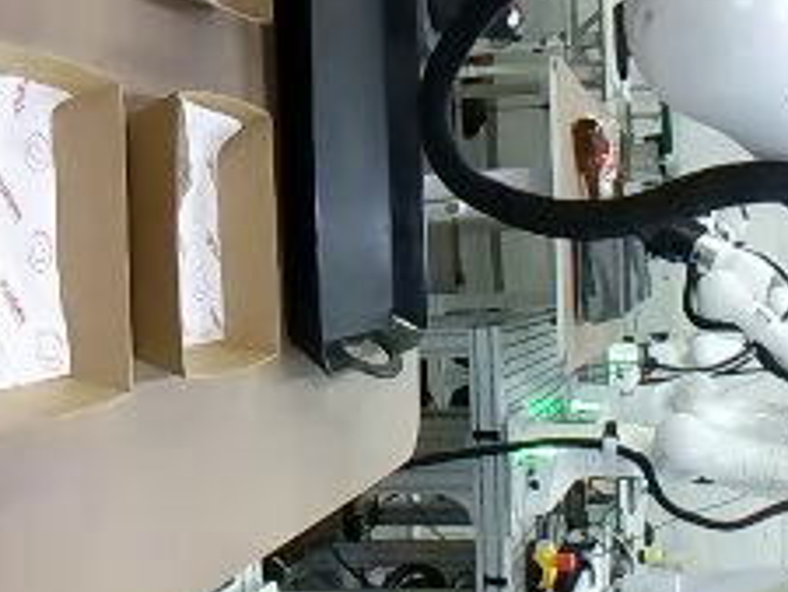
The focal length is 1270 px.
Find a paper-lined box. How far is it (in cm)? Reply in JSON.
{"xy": [15, 134], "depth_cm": 51.9}
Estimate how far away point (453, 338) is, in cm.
256.2
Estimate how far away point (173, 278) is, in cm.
62.4
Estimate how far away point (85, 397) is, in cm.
54.4
